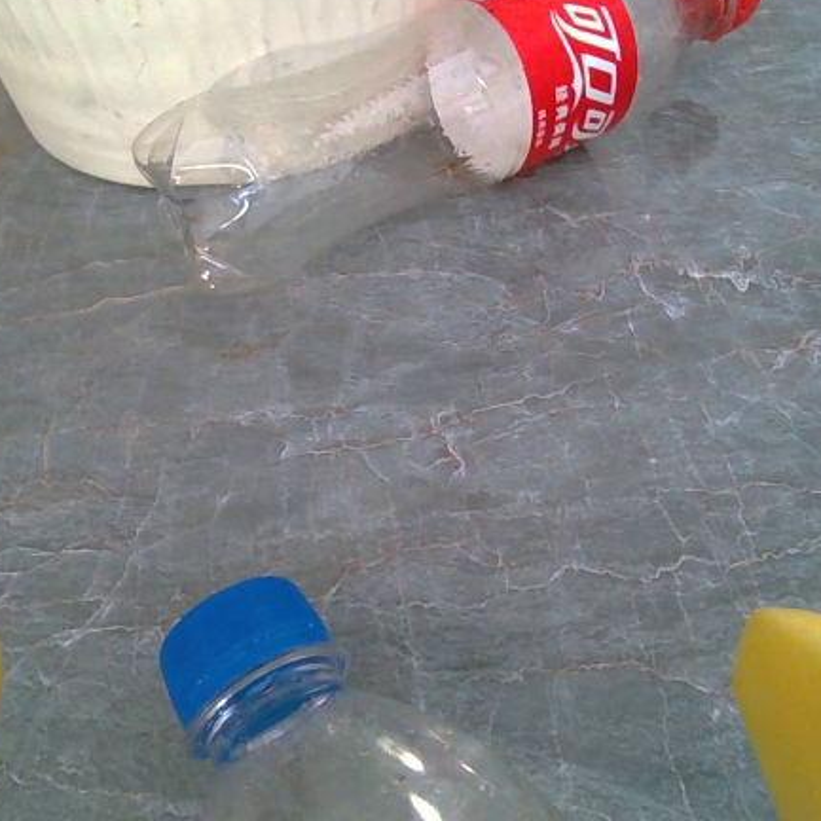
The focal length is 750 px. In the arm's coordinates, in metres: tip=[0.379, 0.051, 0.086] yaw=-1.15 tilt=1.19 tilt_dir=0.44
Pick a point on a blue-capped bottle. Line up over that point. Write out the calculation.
Blue-capped bottle: at (256, 670)
Going straight down, the gripper lands at: (395, 793)
Gap right in the picture ≈ -0.022 m
Gap up in the picture ≈ 0.010 m
Picture right, in the arm's axes = (cos(yaw), sin(yaw)) = (cos(-1.15), sin(-1.15)) = (0.408, -0.913)
Picture up, in the arm's axes = (-sin(yaw), cos(yaw)) = (0.913, 0.408)
Move = gap right × picture right + gap up × picture up = -0.022 × (0.408, -0.913) + 0.010 × (0.913, 0.408) = (0.000, 0.024) m
Goal = tip + move = (0.379, 0.051) + (0.000, 0.024) = (0.379, 0.075) m
Length of the move = √(0.000² + 0.024²) = 0.024 m
Lined up already (within 0.02 m)? 0.024 ≥ 0.02, so no
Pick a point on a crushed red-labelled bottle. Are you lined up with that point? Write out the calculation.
Crushed red-labelled bottle: at (490, 91)
Going straight down, the gripper lands at: (395, 793)
Gap right in the picture ≈ 0.040 m
Gap up in the picture ≈ 0.191 m
Picture right, in the arm's axes = (cos(yaw), sin(yaw)) = (cos(-1.15), sin(-1.15)) = (0.408, -0.913)
Picture up, in the arm's axes = (-sin(yaw), cos(yaw)) = (0.913, 0.408)
Move = gap right × picture right + gap up × picture up = 0.040 × (0.408, -0.913) + 0.191 × (0.913, 0.408) = (0.191, 0.041) m
Goal = tip + move = (0.379, 0.051) + (0.191, 0.041) = (0.570, 0.092) m
Length of the move = √(0.191² + 0.041²) = 0.195 m
Lined up (within 0.02 m)? 0.195 ≥ 0.02, so no
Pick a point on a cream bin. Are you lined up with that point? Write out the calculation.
Cream bin: at (196, 6)
Going straight down, the gripper lands at: (395, 793)
Gap right in the picture ≈ -0.053 m
Gap up in the picture ≈ 0.205 m
Picture right, in the arm's axes = (cos(yaw), sin(yaw)) = (cos(-1.15), sin(-1.15)) = (0.408, -0.913)
Picture up, in the arm's axes = (-sin(yaw), cos(yaw)) = (0.913, 0.408)
Move = gap right × picture right + gap up × picture up = -0.053 × (0.408, -0.913) + 0.205 × (0.913, 0.408) = (0.166, 0.132) m
Goal = tip + move = (0.379, 0.051) + (0.166, 0.132) = (0.545, 0.183) m
Length of the move = √(0.166² + 0.132²) = 0.212 m
Lined up (within 0.02 m)? 0.212 ≥ 0.02, so no
